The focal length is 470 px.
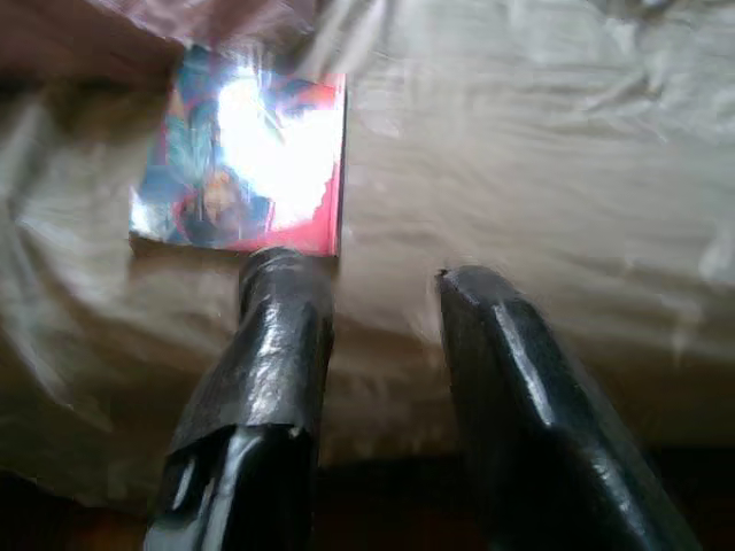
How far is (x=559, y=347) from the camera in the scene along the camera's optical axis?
6.6 centimetres

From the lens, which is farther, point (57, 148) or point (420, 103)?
point (420, 103)

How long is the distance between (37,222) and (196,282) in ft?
0.41

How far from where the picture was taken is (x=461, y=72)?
0.51 metres

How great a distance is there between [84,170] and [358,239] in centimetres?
23.1

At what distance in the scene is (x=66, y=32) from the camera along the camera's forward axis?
1.243 ft

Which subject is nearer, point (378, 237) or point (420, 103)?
point (378, 237)

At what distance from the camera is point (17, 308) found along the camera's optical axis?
0.30 meters

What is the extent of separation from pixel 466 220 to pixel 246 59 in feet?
0.88

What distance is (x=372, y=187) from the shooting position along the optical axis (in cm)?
39.1

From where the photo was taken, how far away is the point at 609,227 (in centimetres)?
38.8

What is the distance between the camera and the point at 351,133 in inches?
16.96

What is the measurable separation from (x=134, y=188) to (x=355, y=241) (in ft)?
0.60

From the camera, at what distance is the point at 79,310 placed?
0.31m

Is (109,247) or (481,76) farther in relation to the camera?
(481,76)

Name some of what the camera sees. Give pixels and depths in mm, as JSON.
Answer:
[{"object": "book", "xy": [248, 156], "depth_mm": 383}]

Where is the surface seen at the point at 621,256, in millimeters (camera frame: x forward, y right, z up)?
(371, 213, 12)

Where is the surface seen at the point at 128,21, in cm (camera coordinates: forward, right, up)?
(38.2, -19.7, 21.1)
